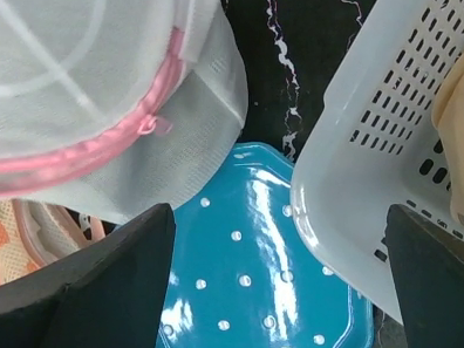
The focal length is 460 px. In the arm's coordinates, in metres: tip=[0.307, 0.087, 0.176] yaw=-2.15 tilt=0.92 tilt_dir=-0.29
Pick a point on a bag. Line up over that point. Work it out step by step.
Bag: at (21, 8)
Going straight down, the gripper lands at: (325, 197)
Offset right in the image ~ -0.103 m
Offset up in the image ~ 0.076 m
Image right, in the arm's axes = (cos(yaw), sin(yaw)) = (cos(-2.15), sin(-2.15)) = (-0.547, -0.837)
Image up, in the arm's axes = (-sin(yaw), cos(yaw)) = (0.837, -0.547)
Move = offset right * image right + offset up * image up = -0.103 * (-0.547, -0.837) + 0.076 * (0.837, -0.547) = (0.120, 0.045) m
Target = tip + move = (0.307, 0.087) + (0.120, 0.045) = (0.427, 0.132) m
Length of the move = sqrt(0.120**2 + 0.045**2) = 0.128 m
Lined up before the move (within 0.02 m)? 0.128 >= 0.02, so no
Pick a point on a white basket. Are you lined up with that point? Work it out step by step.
White basket: at (372, 150)
Going straight down, the gripper lands at: (325, 197)
Offset right in the image ~ 0.014 m
Offset up in the image ~ 0.020 m
Image right, in the arm's axes = (cos(yaw), sin(yaw)) = (cos(-2.15), sin(-2.15)) = (-0.547, -0.837)
Image up, in the arm's axes = (-sin(yaw), cos(yaw)) = (0.837, -0.547)
Move = offset right * image right + offset up * image up = 0.014 * (-0.547, -0.837) + 0.020 * (0.837, -0.547) = (0.009, -0.023) m
Target = tip + move = (0.307, 0.087) + (0.009, -0.023) = (0.316, 0.064) m
Length of the move = sqrt(0.009**2 + (-0.023)**2) = 0.025 m
Lined up (within 0.02 m)? 0.025 >= 0.02, so no
